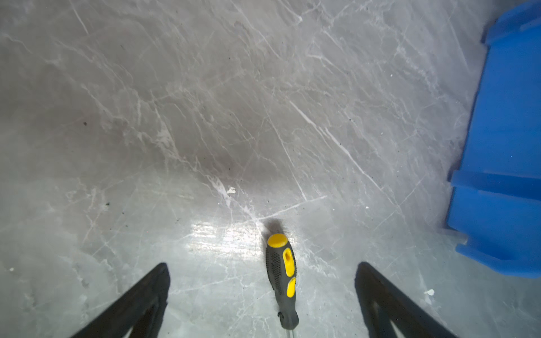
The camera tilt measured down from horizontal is 78°.
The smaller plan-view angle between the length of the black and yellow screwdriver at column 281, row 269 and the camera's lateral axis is 84°.
